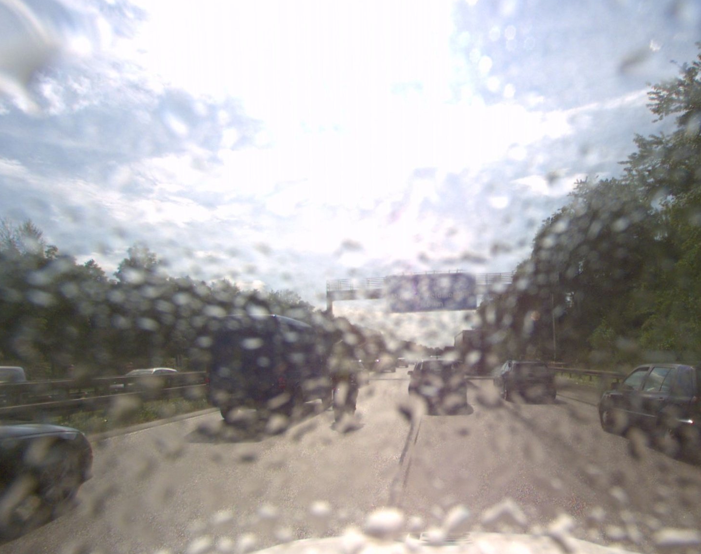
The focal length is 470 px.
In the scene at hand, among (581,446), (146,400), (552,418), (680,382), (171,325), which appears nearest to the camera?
(680,382)

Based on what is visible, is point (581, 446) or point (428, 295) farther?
point (428, 295)

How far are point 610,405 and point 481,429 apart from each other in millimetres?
2620

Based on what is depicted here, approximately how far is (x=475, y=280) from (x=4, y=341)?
218 ft

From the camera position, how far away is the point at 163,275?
85.0m

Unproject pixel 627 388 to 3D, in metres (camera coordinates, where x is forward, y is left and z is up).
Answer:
(7.68, -5.05, -1.94)

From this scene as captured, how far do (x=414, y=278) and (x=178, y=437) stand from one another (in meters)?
33.7

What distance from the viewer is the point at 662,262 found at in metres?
40.4

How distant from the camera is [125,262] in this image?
269 feet

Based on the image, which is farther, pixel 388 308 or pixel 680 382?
pixel 388 308

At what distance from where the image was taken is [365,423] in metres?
10.8

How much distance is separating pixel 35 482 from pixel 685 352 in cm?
2427

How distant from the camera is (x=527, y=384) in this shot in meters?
14.6

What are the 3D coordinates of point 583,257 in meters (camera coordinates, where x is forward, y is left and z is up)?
(42.16, -22.03, 1.96)

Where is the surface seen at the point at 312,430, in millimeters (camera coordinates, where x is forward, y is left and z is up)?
(10032, 769, -3263)

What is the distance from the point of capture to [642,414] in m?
6.91

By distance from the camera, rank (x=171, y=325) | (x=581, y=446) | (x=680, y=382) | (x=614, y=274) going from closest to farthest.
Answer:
(x=680, y=382) → (x=581, y=446) → (x=614, y=274) → (x=171, y=325)

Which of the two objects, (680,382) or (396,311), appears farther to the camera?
(396,311)

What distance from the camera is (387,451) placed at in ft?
23.9

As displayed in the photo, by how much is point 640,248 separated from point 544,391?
1378 inches

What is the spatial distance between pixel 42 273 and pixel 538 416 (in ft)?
205

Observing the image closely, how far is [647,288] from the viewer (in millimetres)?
30977

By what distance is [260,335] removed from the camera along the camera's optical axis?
37.8 ft
